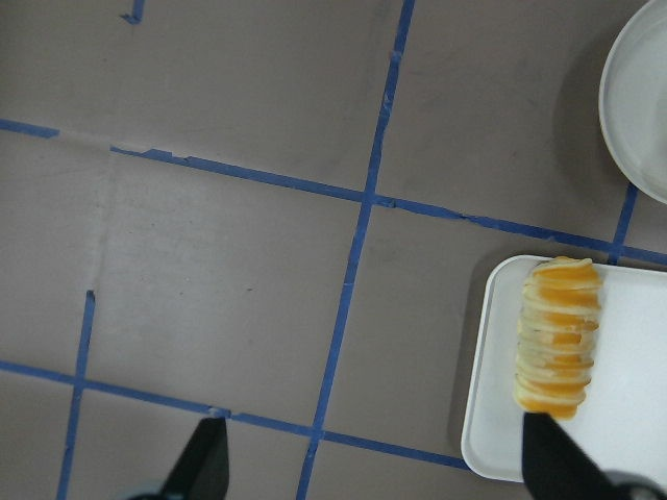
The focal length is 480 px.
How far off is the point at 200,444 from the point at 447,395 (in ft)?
1.27

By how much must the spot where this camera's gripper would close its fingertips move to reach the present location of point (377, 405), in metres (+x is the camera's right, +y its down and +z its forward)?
(0.030, 0.095, 0.318)

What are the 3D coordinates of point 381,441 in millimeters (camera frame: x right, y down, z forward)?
(47, 189, 483)

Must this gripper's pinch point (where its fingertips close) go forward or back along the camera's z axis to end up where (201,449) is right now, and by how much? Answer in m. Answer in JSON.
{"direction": "back", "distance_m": 0.037}

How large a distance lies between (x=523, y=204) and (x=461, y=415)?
0.698 ft

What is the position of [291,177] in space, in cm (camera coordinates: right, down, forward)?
(-4.1, -7.0, 45.3)

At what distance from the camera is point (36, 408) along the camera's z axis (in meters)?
0.49

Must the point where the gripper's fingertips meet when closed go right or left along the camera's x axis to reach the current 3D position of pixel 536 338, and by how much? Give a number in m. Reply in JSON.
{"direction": "right", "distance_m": 0.164}

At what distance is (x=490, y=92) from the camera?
437mm

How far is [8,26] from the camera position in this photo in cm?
44.6

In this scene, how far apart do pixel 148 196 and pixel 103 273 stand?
8.9 centimetres

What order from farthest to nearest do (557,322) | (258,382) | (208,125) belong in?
(258,382)
(208,125)
(557,322)

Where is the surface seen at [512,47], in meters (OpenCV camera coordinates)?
(0.158, -0.183, 0.431)

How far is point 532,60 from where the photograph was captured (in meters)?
0.43

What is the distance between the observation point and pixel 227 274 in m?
0.47

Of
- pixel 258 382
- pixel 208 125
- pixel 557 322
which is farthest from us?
pixel 258 382

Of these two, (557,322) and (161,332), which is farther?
(161,332)

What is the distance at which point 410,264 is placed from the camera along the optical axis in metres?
0.46

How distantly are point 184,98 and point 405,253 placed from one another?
0.25 metres

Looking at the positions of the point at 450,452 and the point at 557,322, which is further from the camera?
the point at 450,452

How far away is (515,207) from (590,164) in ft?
0.25

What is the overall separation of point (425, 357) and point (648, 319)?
21.2 centimetres

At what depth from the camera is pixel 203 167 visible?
45.5 cm

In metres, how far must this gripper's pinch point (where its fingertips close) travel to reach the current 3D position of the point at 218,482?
0.05

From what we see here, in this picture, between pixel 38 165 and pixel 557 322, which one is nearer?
pixel 557 322

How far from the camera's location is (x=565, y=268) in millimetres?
412

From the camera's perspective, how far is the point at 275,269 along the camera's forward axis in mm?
465
